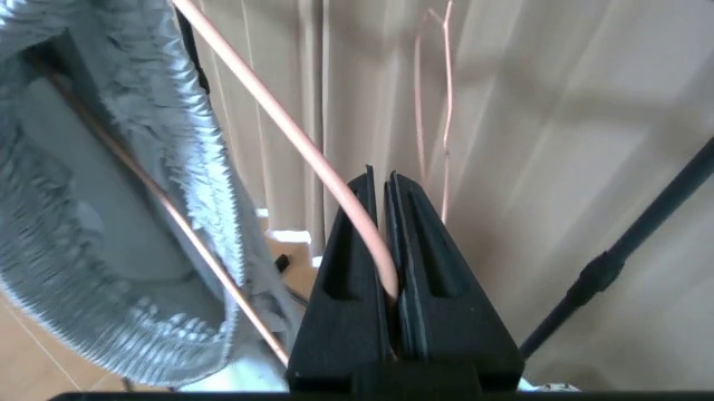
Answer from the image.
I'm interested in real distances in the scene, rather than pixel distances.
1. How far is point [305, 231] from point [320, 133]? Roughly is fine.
approximately 467 mm
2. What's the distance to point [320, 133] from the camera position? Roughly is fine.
approximately 885 mm
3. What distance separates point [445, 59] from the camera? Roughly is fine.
approximately 616 mm
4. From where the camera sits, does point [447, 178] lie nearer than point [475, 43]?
no
